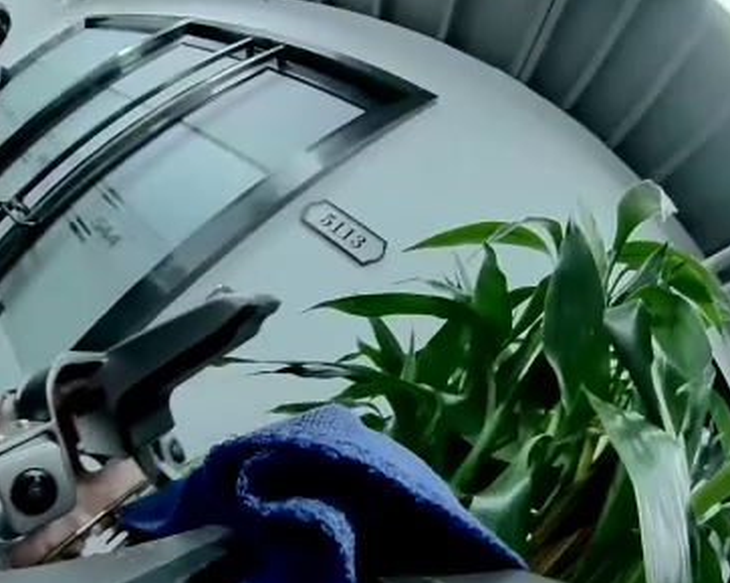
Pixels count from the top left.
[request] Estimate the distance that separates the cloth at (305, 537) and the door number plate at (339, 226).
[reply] 874 millimeters
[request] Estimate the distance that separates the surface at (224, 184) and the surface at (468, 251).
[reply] 831 millimeters
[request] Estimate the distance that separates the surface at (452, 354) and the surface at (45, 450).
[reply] 384 millimeters
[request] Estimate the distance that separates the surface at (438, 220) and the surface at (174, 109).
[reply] 1229 millimeters
